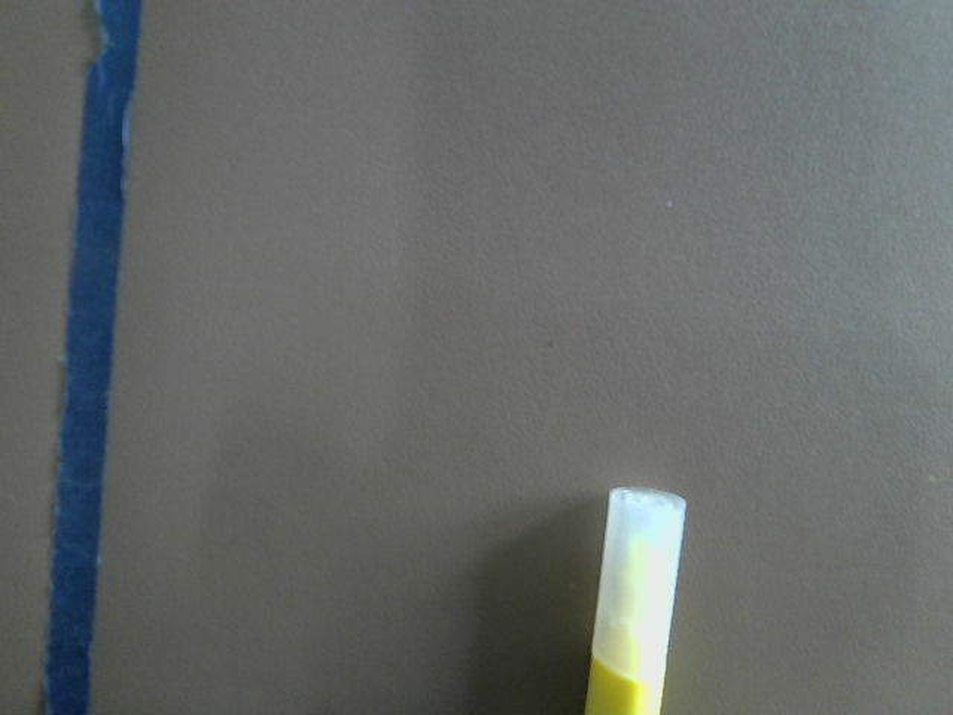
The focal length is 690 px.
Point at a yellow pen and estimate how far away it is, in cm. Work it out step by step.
Pixel: (636, 626)
Endpoints: (597, 599), (673, 608)
Apparent span = √((673 − 597)² + (608 − 599)²) = 77 px
Actual span ≈ 1.6 cm
Distance = focal length × actual span / apparent span = 690 × 1.6 / 77 = 14.3 cm
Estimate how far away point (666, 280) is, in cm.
14.5
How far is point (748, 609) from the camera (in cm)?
15.2
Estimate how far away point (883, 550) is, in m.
0.15
